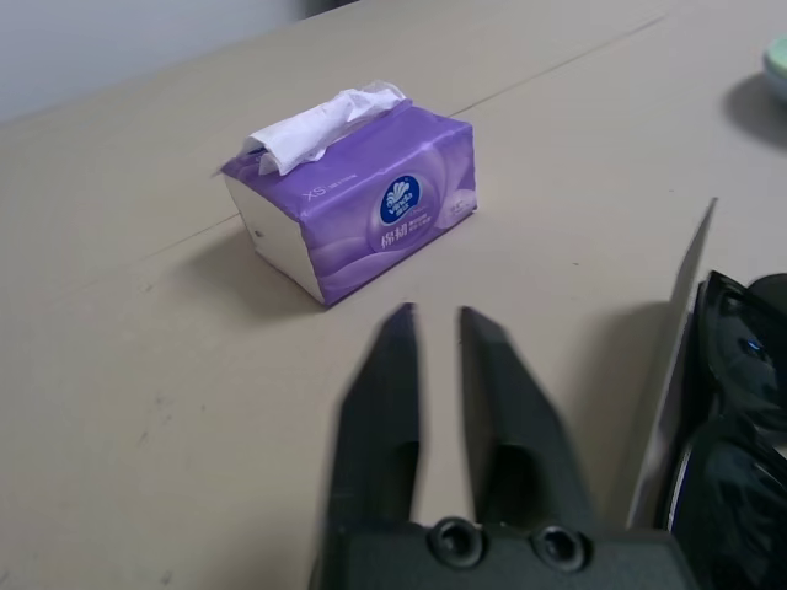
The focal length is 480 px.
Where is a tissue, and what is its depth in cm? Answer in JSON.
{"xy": [381, 183], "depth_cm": 24.5}
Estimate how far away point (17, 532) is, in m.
0.195
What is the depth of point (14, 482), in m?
0.214
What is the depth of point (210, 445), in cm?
21.2
